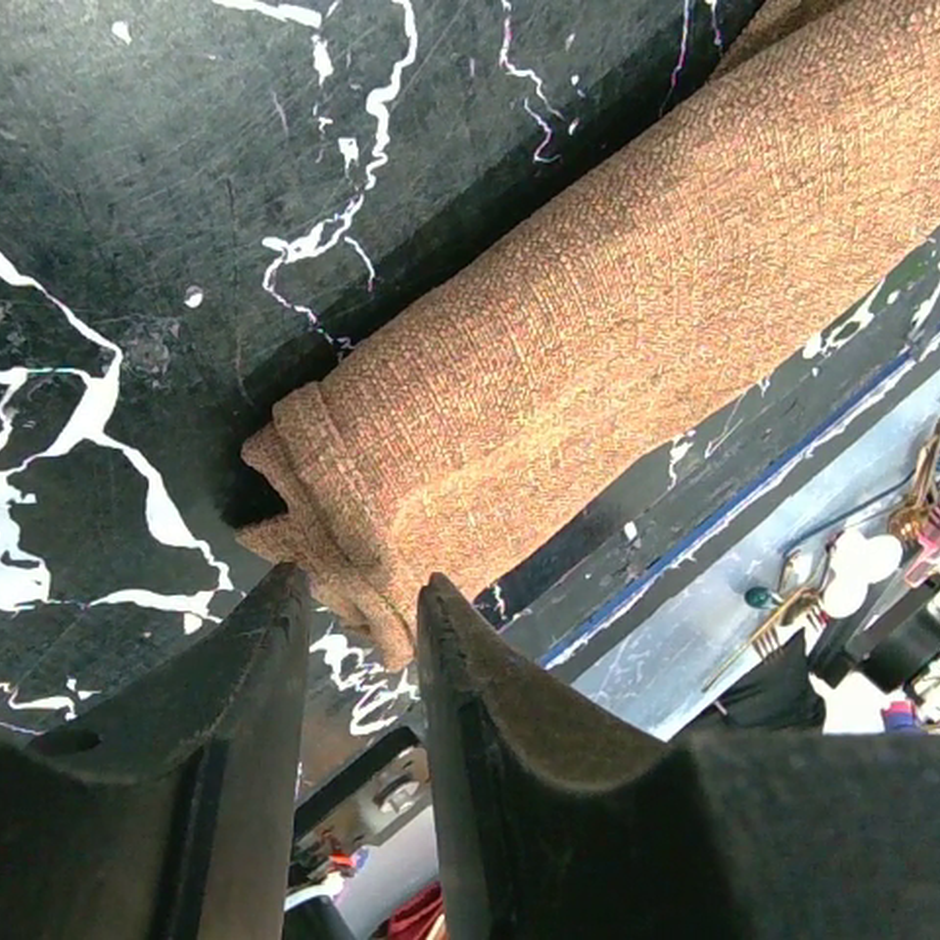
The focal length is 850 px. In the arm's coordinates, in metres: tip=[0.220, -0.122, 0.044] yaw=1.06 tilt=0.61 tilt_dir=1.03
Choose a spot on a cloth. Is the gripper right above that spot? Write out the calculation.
Cloth: at (719, 239)
Spot straight below the gripper: (336, 551)
Offset right in the picture ≈ 0.078 m
Offset up in the picture ≈ 0.039 m
Picture right, in the arm's axes = (cos(yaw), sin(yaw)) = (cos(1.06), sin(1.06)) = (0.489, 0.872)
Picture up, in the arm's axes = (-sin(yaw), cos(yaw)) = (-0.872, 0.489)
Move = offset right × picture right + offset up × picture up = 0.078 × (0.489, 0.872) + 0.039 × (-0.872, 0.489) = (0.004, 0.087) m
Target = tip + move = (0.220, -0.122) + (0.004, 0.087) = (0.224, -0.035) m
Length of the move = √(0.004² + 0.087²) = 0.087 m
Lined up (within 0.02 m)? 0.087 ≥ 0.02, so no
